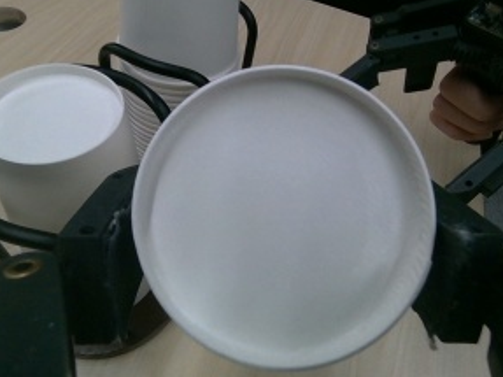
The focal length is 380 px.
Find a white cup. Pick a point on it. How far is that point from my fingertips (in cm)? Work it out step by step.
Where the fingertips would meet: pixel (259, 192), depth ~ 11.4 cm
White cup: pixel (283, 214), depth ~ 7.4 cm
Forward = object depth - fingertip depth = 7.4 - 11.4 = -4.0 cm
Right of the fingertips ~ 0.1 cm
Down from the fingertips ~ 0.2 cm
Straight-line distance = sqrt(forward**2 + right**2 + down**2) = sqrt((-4.0)**2 + 0.1**2 + 0.2**2) = 4.0 cm
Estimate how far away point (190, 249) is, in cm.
7.5
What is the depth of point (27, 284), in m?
0.062
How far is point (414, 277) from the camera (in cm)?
7.1
